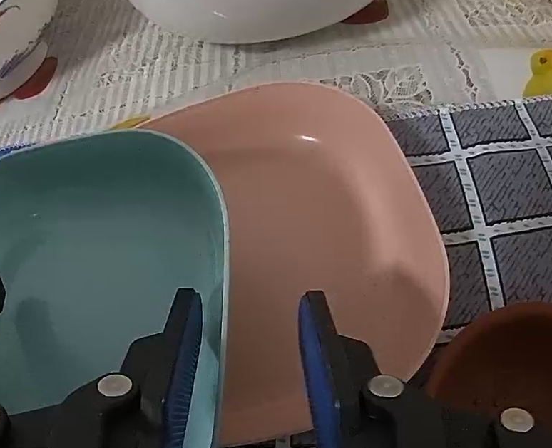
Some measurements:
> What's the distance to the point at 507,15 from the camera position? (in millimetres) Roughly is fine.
Approximately 229mm.
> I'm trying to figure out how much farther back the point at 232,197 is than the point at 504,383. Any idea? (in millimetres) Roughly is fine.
Approximately 65mm.
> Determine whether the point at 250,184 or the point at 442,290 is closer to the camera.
The point at 442,290.
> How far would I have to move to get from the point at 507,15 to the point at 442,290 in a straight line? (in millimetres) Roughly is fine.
Approximately 205mm.
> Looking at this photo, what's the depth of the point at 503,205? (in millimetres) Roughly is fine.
Approximately 169mm.
